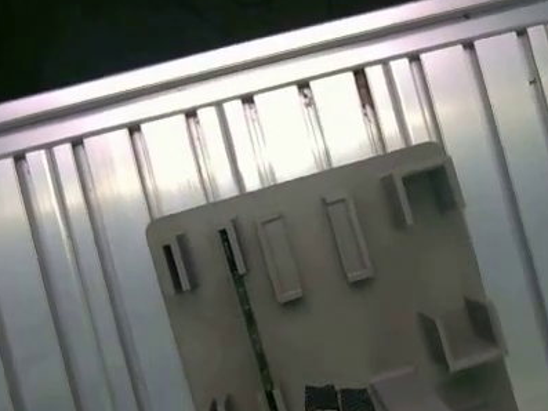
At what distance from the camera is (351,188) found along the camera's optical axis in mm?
365

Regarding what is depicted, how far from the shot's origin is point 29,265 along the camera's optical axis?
37.5 cm

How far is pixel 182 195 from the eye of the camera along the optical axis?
0.375 meters

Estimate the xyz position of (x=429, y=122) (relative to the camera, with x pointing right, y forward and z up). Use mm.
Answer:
(109, 376, 58)

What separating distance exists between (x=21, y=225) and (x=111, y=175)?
2.71 inches

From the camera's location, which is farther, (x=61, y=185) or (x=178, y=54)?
(x=178, y=54)

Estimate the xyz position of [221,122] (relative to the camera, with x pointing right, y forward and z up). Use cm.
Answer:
(-3.6, 37.8, 5.7)

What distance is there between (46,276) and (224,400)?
0.146m

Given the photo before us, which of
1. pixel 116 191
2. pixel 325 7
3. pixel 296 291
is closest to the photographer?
pixel 296 291

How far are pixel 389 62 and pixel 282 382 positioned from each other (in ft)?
0.751

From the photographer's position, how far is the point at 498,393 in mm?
359

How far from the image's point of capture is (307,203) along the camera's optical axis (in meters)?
0.364

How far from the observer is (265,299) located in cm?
36.3

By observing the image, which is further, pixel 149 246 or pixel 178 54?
pixel 178 54

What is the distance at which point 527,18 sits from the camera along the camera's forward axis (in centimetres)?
37.4

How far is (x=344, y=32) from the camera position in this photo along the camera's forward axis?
375mm

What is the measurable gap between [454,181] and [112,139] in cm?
22.7

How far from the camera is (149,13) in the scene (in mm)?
1209

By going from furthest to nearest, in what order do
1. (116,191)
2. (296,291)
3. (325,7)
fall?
(325,7) → (116,191) → (296,291)

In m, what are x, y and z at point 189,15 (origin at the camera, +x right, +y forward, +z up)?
(-0.185, 1.207, 0.418)

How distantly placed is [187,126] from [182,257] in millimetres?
91

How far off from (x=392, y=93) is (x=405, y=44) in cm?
3.5
